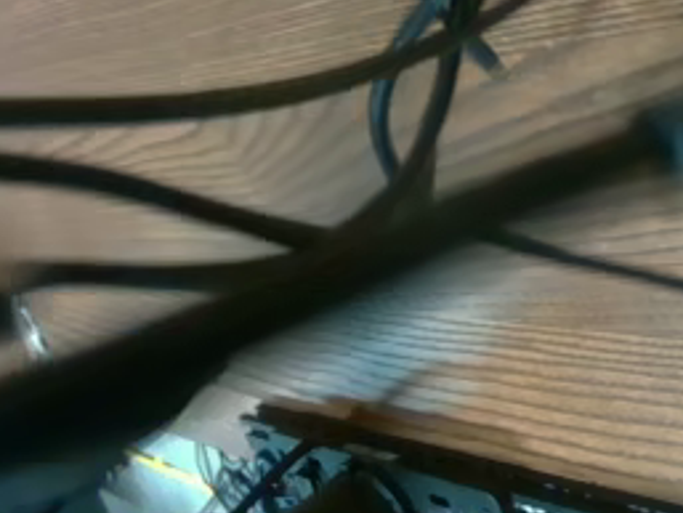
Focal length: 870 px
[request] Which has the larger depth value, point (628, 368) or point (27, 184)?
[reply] Point (27, 184) is further away.
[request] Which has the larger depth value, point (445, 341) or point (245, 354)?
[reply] Point (245, 354) is further away.
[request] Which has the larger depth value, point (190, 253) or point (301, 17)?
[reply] Point (190, 253) is further away.
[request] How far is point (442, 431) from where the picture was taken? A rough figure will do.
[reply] It's 47 cm away.
